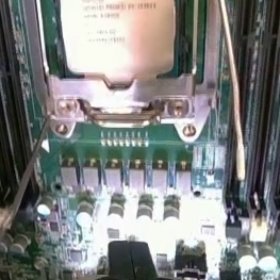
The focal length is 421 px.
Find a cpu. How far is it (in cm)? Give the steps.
Position in the image: (118, 21)
Endpoints: (60, 23), (175, 19)
Size in pixels = sqrt((175 - 60)^2 + (23 - 19)^2) = 115 px
True size: about 4.4 cm
Distance = focal length * true size / size in pixels = 421 * 4.4 / 115 = 16.1 cm
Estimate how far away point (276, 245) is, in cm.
20.1
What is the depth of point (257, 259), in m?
0.20
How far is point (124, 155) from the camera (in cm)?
19.3
